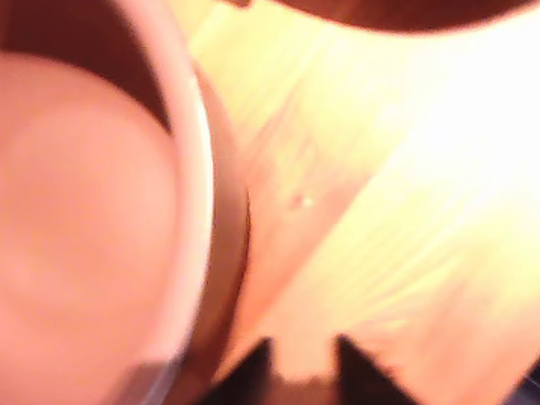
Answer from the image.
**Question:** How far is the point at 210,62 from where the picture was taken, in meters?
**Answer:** It's roughly 0.267 m from the lens.

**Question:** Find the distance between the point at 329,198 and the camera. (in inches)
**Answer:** The camera is 10.1 in from the point at 329,198.

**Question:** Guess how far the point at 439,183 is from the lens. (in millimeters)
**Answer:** That's 249 mm.

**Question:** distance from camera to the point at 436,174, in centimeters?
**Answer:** About 24.9 cm from the camera.

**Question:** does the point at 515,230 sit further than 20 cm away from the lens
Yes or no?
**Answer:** Yes

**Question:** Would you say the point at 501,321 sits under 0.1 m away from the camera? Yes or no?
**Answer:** No

